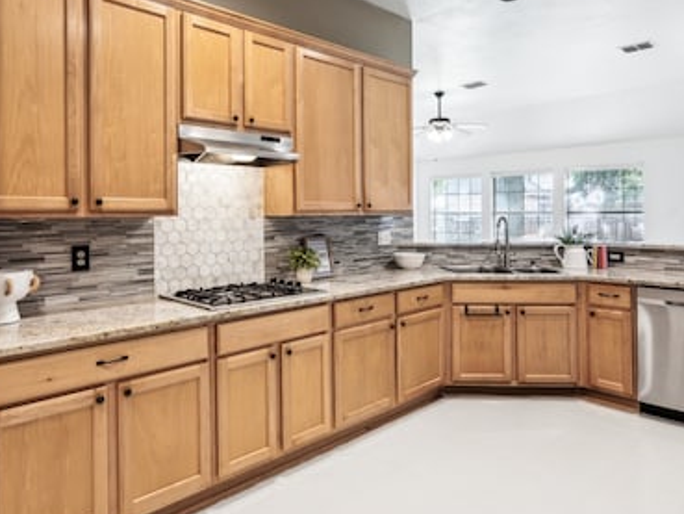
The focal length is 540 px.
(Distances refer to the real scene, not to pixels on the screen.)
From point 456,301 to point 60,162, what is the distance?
283 centimetres

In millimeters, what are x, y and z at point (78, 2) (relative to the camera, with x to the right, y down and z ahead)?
(-1124, -1084, 2158)

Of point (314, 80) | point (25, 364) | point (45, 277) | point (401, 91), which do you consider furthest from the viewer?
point (401, 91)

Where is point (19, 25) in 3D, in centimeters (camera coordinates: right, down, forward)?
(-128, -92, 200)

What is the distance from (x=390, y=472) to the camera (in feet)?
9.52

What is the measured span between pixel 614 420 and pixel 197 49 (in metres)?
3.41

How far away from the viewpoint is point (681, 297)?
11.8ft

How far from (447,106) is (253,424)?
249 inches

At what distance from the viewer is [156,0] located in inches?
95.1

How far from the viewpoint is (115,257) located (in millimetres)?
2658

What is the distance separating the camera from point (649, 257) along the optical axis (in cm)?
432

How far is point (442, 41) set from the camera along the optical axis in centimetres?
479

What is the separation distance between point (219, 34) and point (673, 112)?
259 inches

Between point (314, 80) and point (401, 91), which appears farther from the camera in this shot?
point (401, 91)

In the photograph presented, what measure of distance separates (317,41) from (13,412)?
2.53 metres

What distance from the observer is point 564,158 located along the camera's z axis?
8.52 m

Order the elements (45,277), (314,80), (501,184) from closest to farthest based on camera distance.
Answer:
(45,277), (314,80), (501,184)

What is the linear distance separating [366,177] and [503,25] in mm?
1968

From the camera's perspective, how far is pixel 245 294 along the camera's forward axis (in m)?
2.85

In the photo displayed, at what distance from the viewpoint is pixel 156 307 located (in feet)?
8.42

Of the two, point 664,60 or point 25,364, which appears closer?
point 25,364

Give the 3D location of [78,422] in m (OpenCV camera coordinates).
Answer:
(-0.98, 0.61, 1.99)

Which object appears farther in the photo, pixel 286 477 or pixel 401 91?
pixel 401 91
